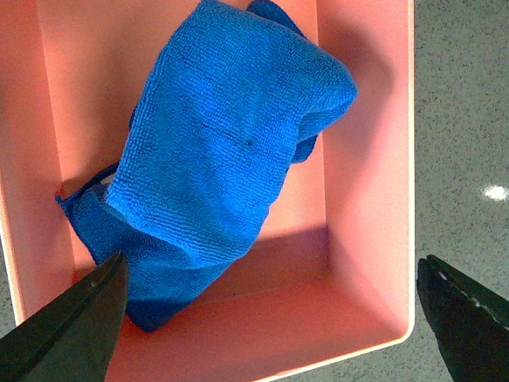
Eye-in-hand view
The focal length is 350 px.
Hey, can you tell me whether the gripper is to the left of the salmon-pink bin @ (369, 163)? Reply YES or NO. YES
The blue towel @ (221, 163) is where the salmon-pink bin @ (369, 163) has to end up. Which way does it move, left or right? left
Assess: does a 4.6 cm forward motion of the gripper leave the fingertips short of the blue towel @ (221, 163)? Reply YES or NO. YES
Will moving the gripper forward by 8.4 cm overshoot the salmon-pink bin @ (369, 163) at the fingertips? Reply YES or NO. NO
